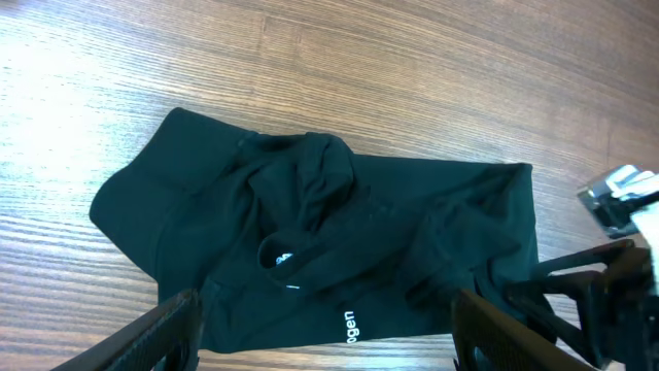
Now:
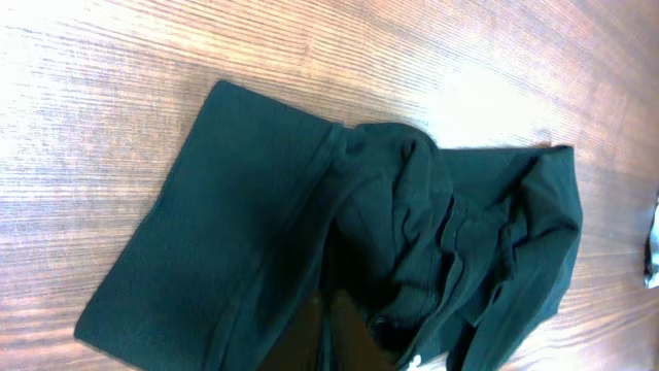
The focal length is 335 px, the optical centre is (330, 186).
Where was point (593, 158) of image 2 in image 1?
[573, 175]
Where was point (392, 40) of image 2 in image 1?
[319, 81]
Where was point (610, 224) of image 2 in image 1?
hidden
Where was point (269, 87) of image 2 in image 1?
[226, 112]
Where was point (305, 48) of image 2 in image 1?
[251, 89]
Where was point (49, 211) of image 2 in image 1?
[97, 175]
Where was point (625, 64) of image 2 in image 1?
[594, 90]
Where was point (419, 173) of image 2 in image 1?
[316, 156]
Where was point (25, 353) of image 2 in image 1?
[74, 253]
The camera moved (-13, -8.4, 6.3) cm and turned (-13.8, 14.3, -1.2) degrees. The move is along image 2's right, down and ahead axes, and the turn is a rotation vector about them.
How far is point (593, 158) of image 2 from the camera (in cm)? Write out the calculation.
Same point in image 1: (573, 175)
Lens distortion: small
Corrected for the turn = (573, 175) rotated by (13.8, -14.3, 1.2) degrees = (469, 102)
Shift in x = 469 − 593 = -124 px
Pixels from centre = 469 − 330 = 139 px
Depth = (focal length × move right − pixels from centre × move ahead) / shift = (335 × (-13) − 139 × 6.3) / (-124) = (-4355 − 875.7) / (-124) = -5230.7 / (-124) = 42.2 cm
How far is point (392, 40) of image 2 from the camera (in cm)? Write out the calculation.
Same point in image 1: (319, 81)
Lens distortion: small
Corrected for the turn = (319, 81) rotated by (13.8, -14.3, 1.2) degrees = (229, -26)
Shift in x = 229 − 392 = -163 px
Pixels from centre = 229 − 330 = -101 px
Depth = (focal length × move right − pixels from centre × move ahead) / shift = (335 × (-13) − (-101) × 6.3) / (-163) = (-4355 − (-636.3)) / (-163) = -3718.7 / (-163) = 22.8 cm
